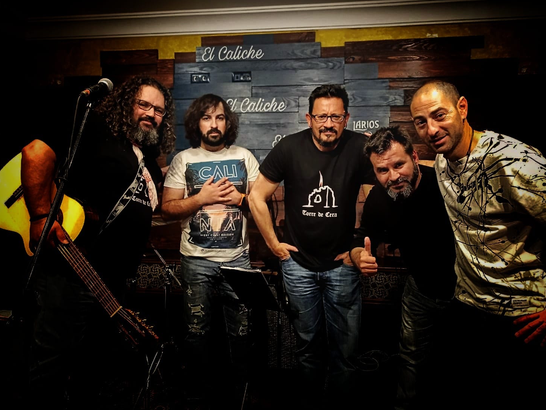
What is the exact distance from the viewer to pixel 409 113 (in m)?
2.63

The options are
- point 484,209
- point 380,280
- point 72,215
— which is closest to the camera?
point 484,209

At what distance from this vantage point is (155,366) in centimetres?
269

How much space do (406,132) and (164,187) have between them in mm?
2057

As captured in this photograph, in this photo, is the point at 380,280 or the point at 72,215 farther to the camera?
the point at 380,280

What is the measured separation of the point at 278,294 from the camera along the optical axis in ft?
7.18

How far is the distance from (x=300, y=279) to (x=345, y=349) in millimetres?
609

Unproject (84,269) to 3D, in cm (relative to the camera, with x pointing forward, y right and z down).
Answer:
(219, -123, 42)

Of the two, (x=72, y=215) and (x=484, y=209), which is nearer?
(x=484, y=209)

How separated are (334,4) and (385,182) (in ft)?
5.12

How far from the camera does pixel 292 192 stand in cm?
264

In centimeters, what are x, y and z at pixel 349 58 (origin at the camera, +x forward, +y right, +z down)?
(271, 64, -122)

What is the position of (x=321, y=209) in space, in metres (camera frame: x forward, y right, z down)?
(2.58, 0.38, 0.04)

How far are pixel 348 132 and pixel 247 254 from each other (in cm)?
130

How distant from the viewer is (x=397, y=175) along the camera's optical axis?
243 centimetres

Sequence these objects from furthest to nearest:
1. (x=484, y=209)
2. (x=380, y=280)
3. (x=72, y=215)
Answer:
(x=380, y=280)
(x=72, y=215)
(x=484, y=209)

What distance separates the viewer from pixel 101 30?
3046mm

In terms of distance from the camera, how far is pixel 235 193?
2.73 metres

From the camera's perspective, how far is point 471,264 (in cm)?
199

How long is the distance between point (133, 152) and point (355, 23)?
2.10 metres

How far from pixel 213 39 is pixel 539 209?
8.87 ft

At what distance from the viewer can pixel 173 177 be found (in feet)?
9.31
